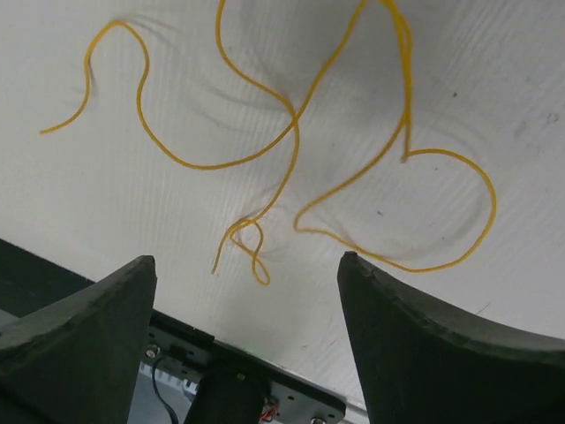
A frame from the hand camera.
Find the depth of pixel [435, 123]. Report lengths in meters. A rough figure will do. 0.18 m
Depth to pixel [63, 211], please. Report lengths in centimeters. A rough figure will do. 28 cm
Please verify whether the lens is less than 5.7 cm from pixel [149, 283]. no
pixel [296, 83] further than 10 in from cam no
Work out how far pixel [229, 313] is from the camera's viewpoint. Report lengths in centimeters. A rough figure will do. 30 cm
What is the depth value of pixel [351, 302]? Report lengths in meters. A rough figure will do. 0.13 m
